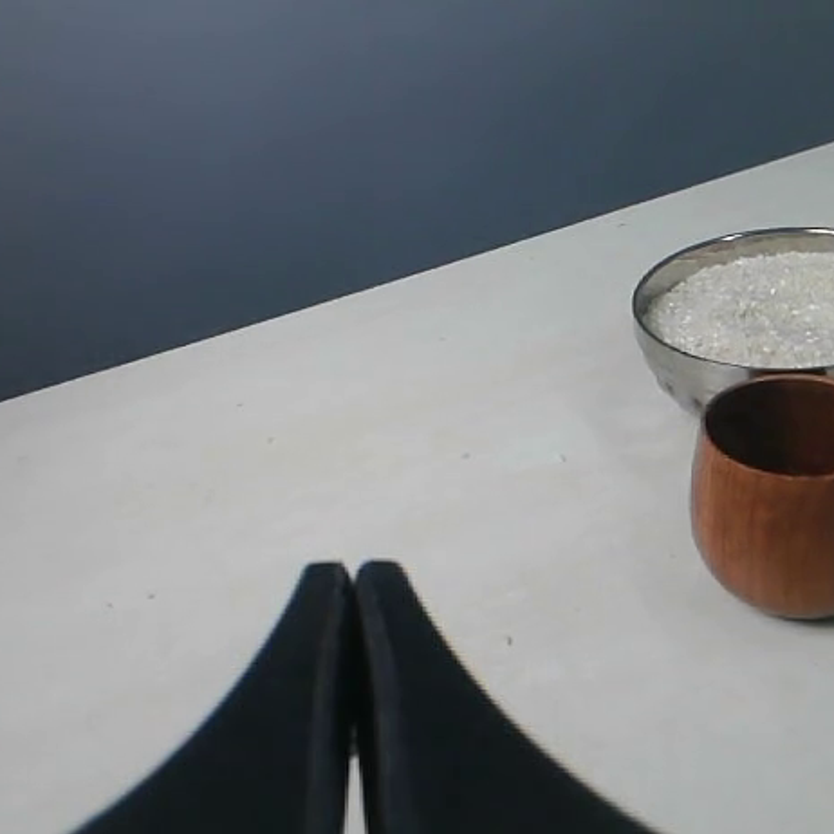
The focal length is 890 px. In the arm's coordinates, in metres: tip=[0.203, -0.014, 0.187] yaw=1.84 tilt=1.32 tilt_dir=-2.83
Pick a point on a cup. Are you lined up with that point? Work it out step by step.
Cup: pixel (798, 491)
Going straight down, the gripper lands: below the picture
Gap right in the picture ≈ 0.132 m
Gap up in the picture ≈ 0.151 m
Picture right, in the arm's axes = (cos(yaw), sin(yaw)) = (cos(1.84), sin(1.84)) = (-0.266, 0.964)
Picture up, in the arm's axes = (-sin(yaw), cos(yaw)) = (-0.964, -0.266)
Move = gap right · picture right + gap up · picture up = 0.132 · (-0.266, 0.964) + 0.151 · (-0.964, -0.266) = (-0.181, 0.087) m
Target = tip + move = (0.203, -0.014) + (-0.181, 0.087) = (0.022, 0.073) m
Length of the move = √((-0.181)² + 0.087²) = 0.201 m
Lined up (within 0.02 m)? 0.201 ≥ 0.02, so no
